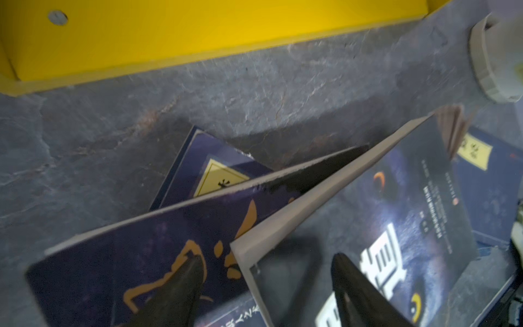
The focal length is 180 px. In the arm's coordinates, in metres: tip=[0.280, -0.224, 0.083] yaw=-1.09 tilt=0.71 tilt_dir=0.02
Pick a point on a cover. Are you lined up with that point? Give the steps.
Cover: pixel (395, 220)
Going straight down, the gripper lands at: (263, 267)
Error right in the picture ≈ 0.109 m
Error up in the picture ≈ 0.015 m
Picture right, in the arm's axes = (cos(yaw), sin(yaw)) = (cos(-1.09), sin(-1.09)) = (0.462, -0.887)
Picture up, in the arm's axes = (-sin(yaw), cos(yaw)) = (0.887, 0.462)
Move = error right × picture right + error up × picture up = 0.109 × (0.462, -0.887) + 0.015 × (0.887, 0.462) = (0.064, -0.090) m
New position = tip + move = (0.280, -0.224) + (0.064, -0.090) = (0.344, -0.314) m
Distance to move = √(0.064² + (-0.090)²) = 0.110 m
Lined up (within 0.02 m)? 0.110 ≥ 0.02, so no
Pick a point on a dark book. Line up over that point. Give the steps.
Dark book: pixel (99, 275)
Going straight down, the gripper lands at: (263, 267)
Error right in the picture ≈ -0.072 m
Error up in the picture ≈ 0.003 m
Picture right, in the arm's axes = (cos(yaw), sin(yaw)) = (cos(-1.09), sin(-1.09)) = (0.462, -0.887)
Picture up, in the arm's axes = (-sin(yaw), cos(yaw)) = (0.887, 0.462)
Move = error right × picture right + error up × picture up = -0.072 × (0.462, -0.887) + 0.003 × (0.887, 0.462) = (-0.031, 0.065) m
New position = tip + move = (0.280, -0.224) + (-0.031, 0.065) = (0.249, -0.159) m
Distance to move = √((-0.031)² + 0.065²) = 0.072 m
Lined up before moving (within 0.02 m)? 0.072 ≥ 0.02, so no
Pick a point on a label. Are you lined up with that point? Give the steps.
Label: pixel (474, 150)
Going straight down, the gripper lands at: (263, 267)
Error right in the picture ≈ 0.296 m
Error up in the picture ≈ 0.083 m
Picture right, in the arm's axes = (cos(yaw), sin(yaw)) = (cos(-1.09), sin(-1.09)) = (0.462, -0.887)
Picture up, in the arm's axes = (-sin(yaw), cos(yaw)) = (0.887, 0.462)
Move = error right × picture right + error up × picture up = 0.296 × (0.462, -0.887) + 0.083 × (0.887, 0.462) = (0.210, -0.224) m
New position = tip + move = (0.280, -0.224) + (0.210, -0.224) = (0.490, -0.448) m
Distance to move = √(0.210² + (-0.224)²) = 0.307 m
Lined up (within 0.02 m)? 0.307 ≥ 0.02, so no
